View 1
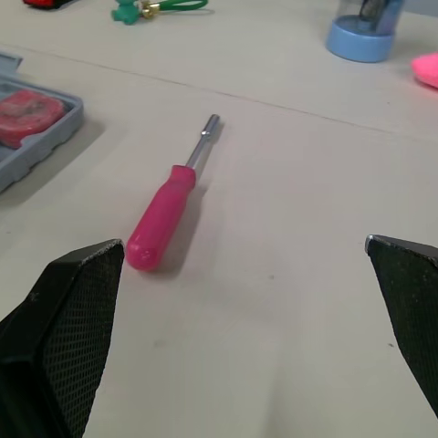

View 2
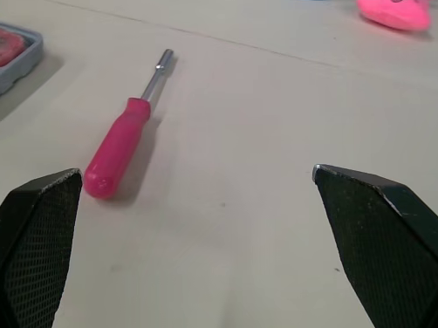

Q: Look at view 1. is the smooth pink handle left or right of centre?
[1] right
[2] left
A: [2] left
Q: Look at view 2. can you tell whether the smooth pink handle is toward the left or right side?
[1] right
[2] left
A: [2] left
